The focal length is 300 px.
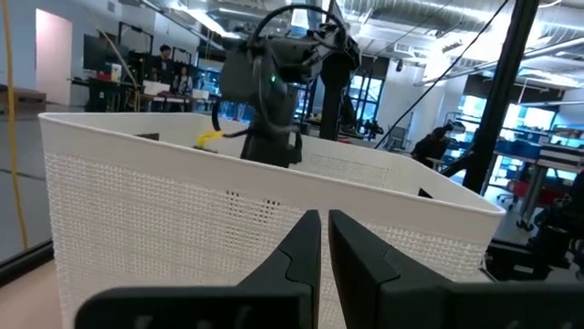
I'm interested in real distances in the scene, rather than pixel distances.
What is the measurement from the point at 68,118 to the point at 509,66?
81.3cm

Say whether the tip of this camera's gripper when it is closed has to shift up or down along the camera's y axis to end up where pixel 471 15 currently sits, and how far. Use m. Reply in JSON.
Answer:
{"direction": "up", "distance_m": 1.828}

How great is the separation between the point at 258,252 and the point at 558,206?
876 millimetres

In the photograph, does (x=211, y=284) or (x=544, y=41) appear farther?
(x=544, y=41)

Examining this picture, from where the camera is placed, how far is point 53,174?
22.7 centimetres

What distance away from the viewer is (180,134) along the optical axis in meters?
0.446

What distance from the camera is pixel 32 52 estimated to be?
14.569 ft

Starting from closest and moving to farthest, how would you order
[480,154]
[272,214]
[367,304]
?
[367,304]
[272,214]
[480,154]

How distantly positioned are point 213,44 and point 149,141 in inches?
225.08

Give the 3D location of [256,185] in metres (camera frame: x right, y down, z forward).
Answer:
(-0.026, 0.012, 0.209)

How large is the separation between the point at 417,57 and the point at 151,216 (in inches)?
217.05

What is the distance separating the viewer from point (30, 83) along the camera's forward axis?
4.490 meters

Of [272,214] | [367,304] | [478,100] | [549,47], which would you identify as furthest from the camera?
[478,100]

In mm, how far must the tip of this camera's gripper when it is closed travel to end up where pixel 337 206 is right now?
101

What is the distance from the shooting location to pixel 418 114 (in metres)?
5.137

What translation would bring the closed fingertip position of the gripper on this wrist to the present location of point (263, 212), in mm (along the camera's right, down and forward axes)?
(-33, 13, 104)

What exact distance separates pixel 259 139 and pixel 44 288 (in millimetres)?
301

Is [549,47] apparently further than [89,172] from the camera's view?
Yes

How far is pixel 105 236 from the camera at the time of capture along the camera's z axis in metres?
0.234

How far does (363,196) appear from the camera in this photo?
0.670ft

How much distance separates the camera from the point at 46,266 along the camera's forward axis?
0.370m

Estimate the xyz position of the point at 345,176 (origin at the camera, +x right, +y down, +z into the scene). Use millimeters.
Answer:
(83, 15, 484)

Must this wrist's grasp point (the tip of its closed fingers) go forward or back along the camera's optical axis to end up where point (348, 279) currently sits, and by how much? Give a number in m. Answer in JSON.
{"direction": "back", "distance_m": 0.029}

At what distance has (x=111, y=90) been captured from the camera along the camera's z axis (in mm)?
3420

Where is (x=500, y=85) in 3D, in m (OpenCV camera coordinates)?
(0.470, -0.187, 0.667)

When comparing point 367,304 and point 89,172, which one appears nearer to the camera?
point 367,304

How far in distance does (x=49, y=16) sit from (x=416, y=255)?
20.523 ft
